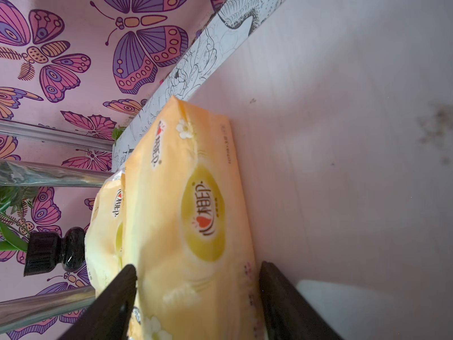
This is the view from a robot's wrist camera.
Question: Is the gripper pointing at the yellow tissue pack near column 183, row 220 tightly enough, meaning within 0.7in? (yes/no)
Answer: No

